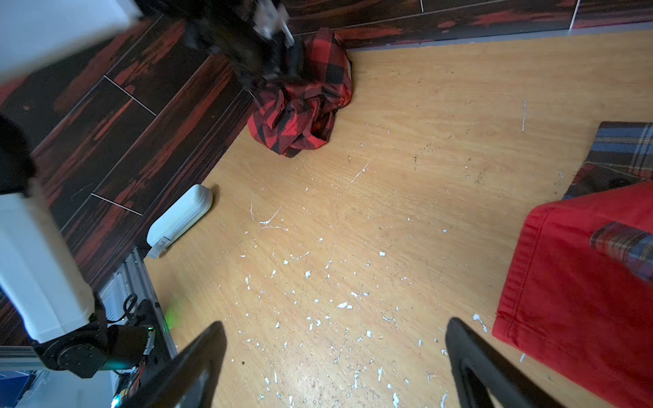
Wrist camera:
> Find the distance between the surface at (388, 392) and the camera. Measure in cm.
23.4 cm
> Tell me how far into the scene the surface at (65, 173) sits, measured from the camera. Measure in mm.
503 mm
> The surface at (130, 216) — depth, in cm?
60.4 cm
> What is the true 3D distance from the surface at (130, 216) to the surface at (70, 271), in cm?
35.0 cm
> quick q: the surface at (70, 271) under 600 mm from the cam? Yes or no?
yes
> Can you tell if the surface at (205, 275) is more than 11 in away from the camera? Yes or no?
yes
